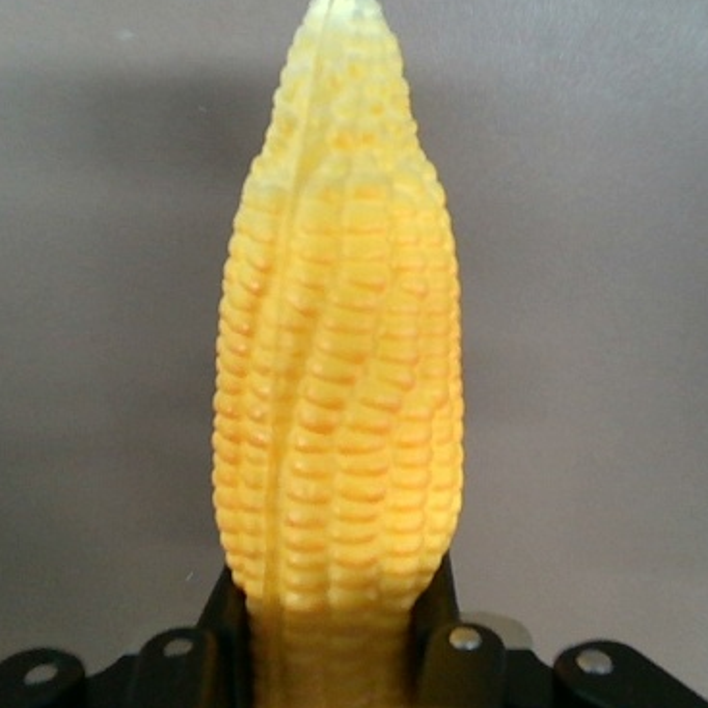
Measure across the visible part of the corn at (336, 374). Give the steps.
Physical span ≈ 4.0 cm
Edge pixels: (217, 374), (460, 374)
Span in pixels = 460 − 217 = 243 px
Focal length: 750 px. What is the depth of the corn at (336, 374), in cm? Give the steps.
Depth = focal length × physical span / span in pixels = 750 × 4.0 / 243 = 12.3 cm
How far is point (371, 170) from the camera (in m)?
0.111
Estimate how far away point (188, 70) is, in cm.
24.4
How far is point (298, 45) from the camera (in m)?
0.122
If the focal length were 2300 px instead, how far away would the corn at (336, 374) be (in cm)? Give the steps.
Depth = focal length × physical span / span in pixels = 2300 × 4.0 / 243 = 37.9 cm
